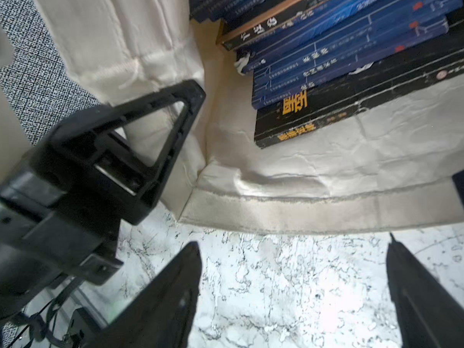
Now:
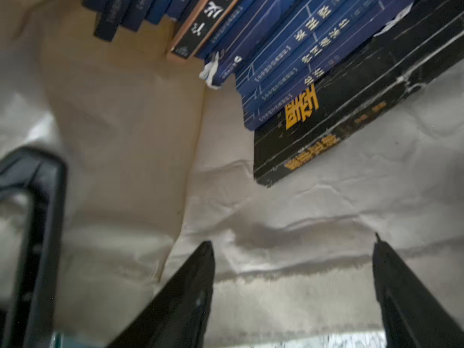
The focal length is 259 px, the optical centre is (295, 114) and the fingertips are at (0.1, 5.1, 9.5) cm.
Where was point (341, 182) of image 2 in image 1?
[311, 155]
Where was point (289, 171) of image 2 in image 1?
[279, 141]
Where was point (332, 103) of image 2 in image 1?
[316, 105]
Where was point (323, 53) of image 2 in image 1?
[317, 74]
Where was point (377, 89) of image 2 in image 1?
[343, 105]
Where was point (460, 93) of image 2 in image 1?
[385, 118]
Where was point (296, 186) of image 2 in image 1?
[282, 152]
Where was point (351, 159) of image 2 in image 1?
[319, 142]
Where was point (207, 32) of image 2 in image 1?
[249, 39]
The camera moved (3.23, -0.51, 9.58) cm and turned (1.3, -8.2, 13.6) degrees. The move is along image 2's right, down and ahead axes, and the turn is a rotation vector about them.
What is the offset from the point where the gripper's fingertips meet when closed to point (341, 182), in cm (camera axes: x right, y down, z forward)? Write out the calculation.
Match in image 1: (311, 155)
Lens distortion: small
Without the rotation = (311, 155) rotated by (-1.3, 8.2, -13.6) degrees = (359, 152)
Shift in y = 152 − 182 = -30 px
Pixels from centre = 152 − 114 = 38 px
Depth = (focal length × move down − pixels from centre × move ahead) / shift = (259 × (-0.51) − 38 × 9.58) / (-30) = (-132.09 − 364.04) / (-30) = -496.13 / (-30) = 16.5 cm
Right of the camera ≈ 2.9 cm
Down from the camera ≈ 4.1 cm
Offset = (right, down, depth) − fingertips = (2.9, 4.1, 16.5) − (0.1, 5.1, 9.5) = (2.8, -1.0, 7.0) cm
Between the fingers? no
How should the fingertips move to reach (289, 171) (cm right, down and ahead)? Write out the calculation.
Match in image 1: (279, 141)
Lens distortion: small
Without the rotation = (279, 141) rotated by (-1.3, 8.2, -13.6) degrees = (323, 146)
Shift in x = 323 − 289 = 34 px
Pixels from centre = 323 − 295 = 28 px
Depth = (focal length × move right − pixels from centre × move ahead) / shift = (259 × 3.23 − 28 × 9.58) / 34 = (836.57 − 268.24) / 34 = 568.33 / 34 = 16.7 cm
Right of the camera ≈ -0.4 cm
Down from the camera ≈ 3.4 cm
Offset = (right, down, depth) − fingertips = (-0.4, 3.4, 16.7) − (0.1, 5.1, 9.5) = (-0.5, -1.7, 7.2) cm
Between the fingers? no
